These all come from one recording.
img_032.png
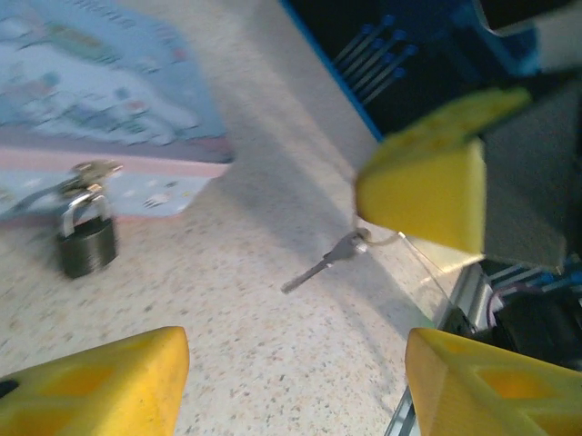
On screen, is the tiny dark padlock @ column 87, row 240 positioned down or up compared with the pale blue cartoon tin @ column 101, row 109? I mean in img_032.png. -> down
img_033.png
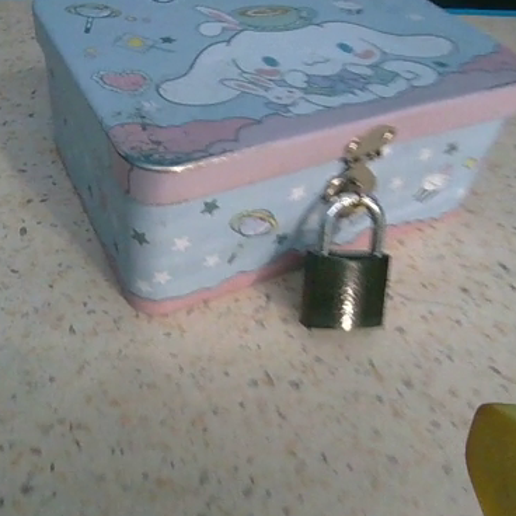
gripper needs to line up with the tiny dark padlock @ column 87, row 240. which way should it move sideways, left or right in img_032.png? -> left
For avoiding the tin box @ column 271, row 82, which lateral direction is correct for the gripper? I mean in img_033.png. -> left
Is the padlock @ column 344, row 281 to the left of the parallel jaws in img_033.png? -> no
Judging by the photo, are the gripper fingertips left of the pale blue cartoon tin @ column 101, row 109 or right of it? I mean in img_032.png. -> right
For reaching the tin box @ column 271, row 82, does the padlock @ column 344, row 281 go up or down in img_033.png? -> up
